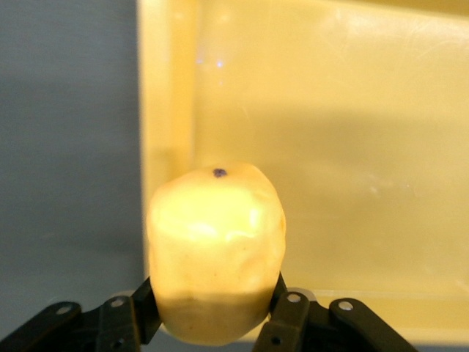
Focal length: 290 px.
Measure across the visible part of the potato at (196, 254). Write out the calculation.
Physical size: about 5.5 cm
Endpoints: (148, 257), (284, 250)
Apparent size = sqrt((284 - 148)^2 + (257 - 250)^2) = 136 px
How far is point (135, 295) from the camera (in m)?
0.123
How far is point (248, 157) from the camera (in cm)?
18.5
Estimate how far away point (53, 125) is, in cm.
17.6
